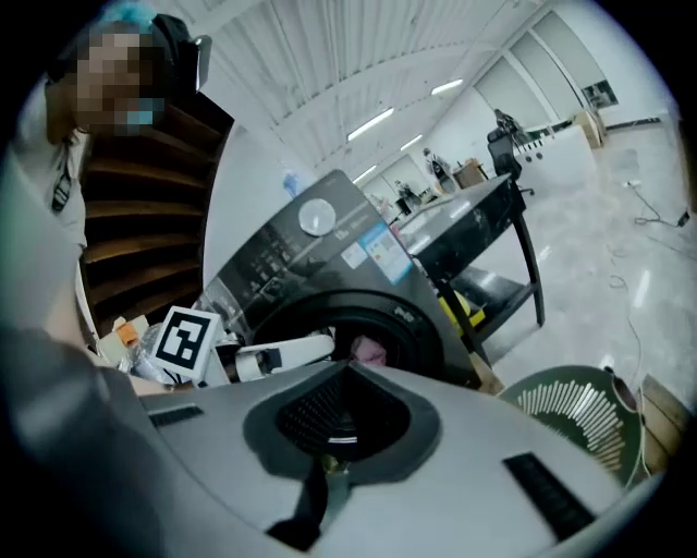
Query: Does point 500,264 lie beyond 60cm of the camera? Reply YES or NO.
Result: YES
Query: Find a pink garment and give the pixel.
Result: 369,352
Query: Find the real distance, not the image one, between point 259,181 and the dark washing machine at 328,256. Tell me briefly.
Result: Approximately 153.0cm.
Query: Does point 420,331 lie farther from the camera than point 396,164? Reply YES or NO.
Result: NO
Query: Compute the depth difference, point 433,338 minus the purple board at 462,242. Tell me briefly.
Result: I don't see any purple board in this image.
